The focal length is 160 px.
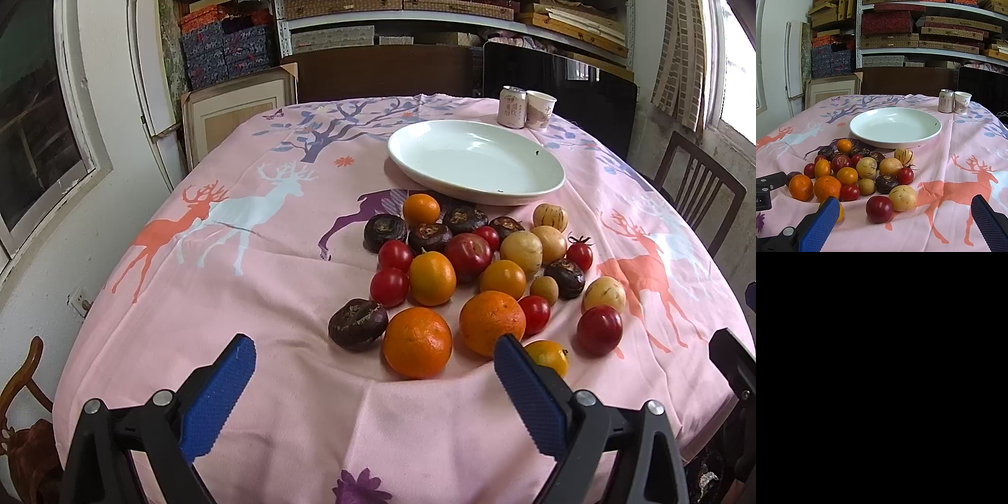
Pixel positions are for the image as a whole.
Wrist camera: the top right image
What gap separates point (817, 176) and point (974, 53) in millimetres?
1459

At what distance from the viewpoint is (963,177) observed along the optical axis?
0.885ft

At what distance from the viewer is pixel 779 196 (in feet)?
0.727

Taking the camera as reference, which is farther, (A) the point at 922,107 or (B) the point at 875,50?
(B) the point at 875,50

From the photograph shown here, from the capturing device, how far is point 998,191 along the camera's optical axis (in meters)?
0.220

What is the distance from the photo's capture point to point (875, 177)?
11.49 inches

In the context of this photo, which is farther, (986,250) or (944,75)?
(944,75)

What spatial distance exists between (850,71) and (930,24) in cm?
89.3

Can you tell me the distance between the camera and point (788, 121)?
2.038 ft

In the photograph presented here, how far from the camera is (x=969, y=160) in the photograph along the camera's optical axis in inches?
12.63

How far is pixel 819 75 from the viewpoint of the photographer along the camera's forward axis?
171.7 cm

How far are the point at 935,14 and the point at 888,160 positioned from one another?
1.768 metres

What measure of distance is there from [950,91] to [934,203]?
52.8cm

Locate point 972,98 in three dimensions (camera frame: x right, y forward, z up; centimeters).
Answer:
(73.5, 119.9, 25.5)

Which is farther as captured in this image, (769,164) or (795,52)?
(795,52)

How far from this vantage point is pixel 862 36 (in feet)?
4.530

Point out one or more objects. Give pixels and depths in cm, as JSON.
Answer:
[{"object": "red plum", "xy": [879, 209], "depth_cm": 19.1}, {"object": "dark panel", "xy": [1006, 94], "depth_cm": 107.8}, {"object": "empty white plate", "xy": [895, 127], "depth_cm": 49.1}, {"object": "yellow fruit", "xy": [903, 197], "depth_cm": 21.1}]

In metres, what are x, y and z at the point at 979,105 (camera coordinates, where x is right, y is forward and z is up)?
(0.492, 0.725, 0.123)
